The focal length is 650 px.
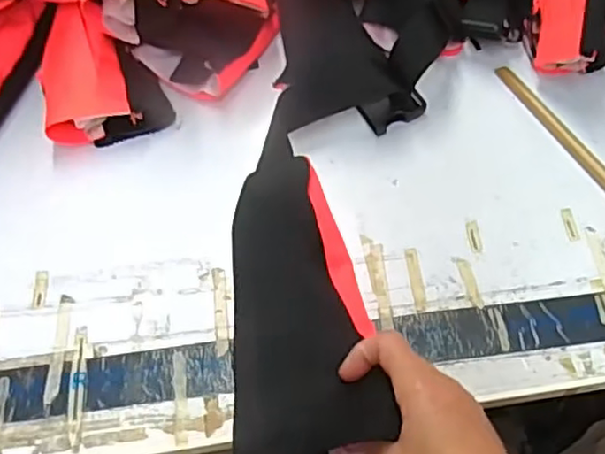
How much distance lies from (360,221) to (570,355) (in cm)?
19.1

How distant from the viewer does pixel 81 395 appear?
1.554 ft

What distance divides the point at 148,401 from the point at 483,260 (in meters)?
0.272

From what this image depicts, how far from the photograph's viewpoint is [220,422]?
461 millimetres

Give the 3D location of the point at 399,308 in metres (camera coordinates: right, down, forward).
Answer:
(0.075, 0.062, 0.494)

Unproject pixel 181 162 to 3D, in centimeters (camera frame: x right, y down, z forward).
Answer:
(-10.6, -5.8, 58.1)

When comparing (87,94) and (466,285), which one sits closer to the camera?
(466,285)

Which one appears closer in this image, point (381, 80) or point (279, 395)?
point (279, 395)

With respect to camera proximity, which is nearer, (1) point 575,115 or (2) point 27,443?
(2) point 27,443

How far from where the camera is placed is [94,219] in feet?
1.817

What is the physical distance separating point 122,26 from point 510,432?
79.3cm

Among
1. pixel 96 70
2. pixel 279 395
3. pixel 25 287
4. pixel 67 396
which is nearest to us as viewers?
pixel 279 395

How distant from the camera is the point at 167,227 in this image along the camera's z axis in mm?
545

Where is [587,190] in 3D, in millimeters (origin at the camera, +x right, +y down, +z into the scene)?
(244, -31, 534)

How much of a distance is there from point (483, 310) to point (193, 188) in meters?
0.263

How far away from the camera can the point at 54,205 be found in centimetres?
56.5

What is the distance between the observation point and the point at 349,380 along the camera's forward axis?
424 mm

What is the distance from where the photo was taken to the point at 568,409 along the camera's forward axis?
2.956 feet

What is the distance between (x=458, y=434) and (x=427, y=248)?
184 millimetres

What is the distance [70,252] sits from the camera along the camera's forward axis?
537 millimetres

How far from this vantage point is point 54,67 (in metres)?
0.591

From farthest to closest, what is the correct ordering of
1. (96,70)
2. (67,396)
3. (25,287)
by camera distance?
(96,70) > (25,287) > (67,396)

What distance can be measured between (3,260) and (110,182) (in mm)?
104
